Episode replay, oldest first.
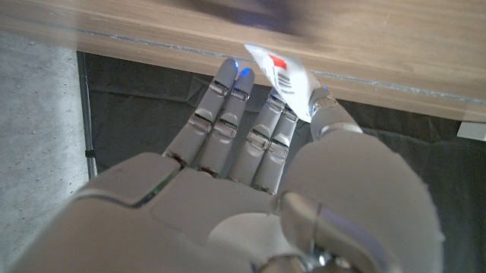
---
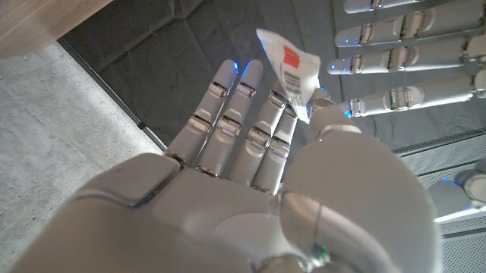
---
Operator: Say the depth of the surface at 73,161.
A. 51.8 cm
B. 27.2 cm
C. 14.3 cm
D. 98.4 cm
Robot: A. 51.8 cm
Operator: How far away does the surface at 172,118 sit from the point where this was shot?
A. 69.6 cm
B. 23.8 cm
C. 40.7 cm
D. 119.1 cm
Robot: A. 69.6 cm
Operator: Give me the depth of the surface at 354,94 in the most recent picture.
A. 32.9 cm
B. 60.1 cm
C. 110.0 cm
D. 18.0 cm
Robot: B. 60.1 cm
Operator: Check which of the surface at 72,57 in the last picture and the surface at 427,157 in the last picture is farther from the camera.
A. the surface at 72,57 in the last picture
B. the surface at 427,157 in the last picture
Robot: B. the surface at 427,157 in the last picture
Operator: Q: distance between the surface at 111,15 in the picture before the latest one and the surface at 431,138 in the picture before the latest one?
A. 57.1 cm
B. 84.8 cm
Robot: B. 84.8 cm
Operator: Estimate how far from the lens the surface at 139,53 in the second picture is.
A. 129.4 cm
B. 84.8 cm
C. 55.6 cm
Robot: C. 55.6 cm
